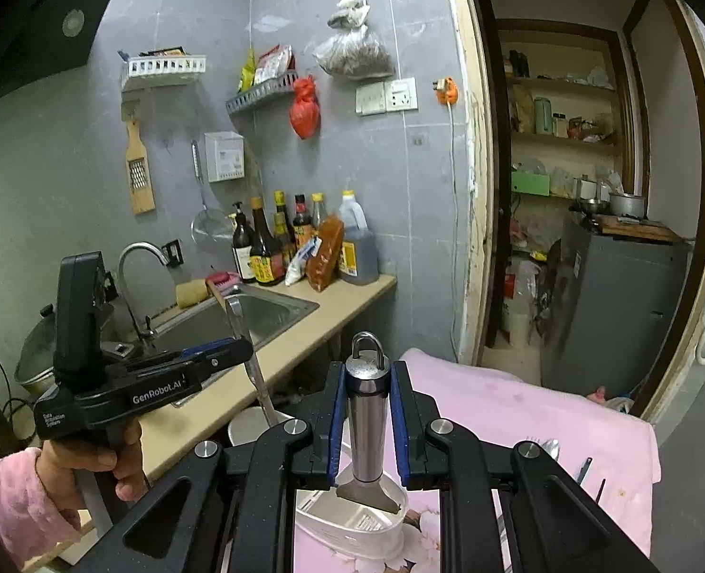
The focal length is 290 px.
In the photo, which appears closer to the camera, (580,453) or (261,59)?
(580,453)

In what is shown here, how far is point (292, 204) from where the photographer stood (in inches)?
36.95

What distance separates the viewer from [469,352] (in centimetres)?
79.8

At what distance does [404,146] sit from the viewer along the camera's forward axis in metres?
0.660

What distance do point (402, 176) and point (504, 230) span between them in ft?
2.931

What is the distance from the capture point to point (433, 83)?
21.01 inches

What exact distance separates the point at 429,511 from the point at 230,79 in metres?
1.215

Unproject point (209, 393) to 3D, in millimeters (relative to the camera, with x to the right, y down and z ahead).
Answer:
(-253, 186, 445)

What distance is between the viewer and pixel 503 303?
1.484 m

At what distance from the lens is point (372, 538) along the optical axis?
0.158 m

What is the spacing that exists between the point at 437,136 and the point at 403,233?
0.274 meters

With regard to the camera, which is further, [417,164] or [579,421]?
[417,164]

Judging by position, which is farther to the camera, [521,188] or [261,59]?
[521,188]

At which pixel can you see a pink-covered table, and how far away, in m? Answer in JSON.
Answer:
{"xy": [526, 418], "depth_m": 0.328}

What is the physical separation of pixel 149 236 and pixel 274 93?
1.786ft

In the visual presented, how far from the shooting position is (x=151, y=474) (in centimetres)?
28.3

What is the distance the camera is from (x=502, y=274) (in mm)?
1394

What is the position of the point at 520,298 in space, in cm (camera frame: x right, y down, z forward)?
(92.8, 6.0, 142.6)
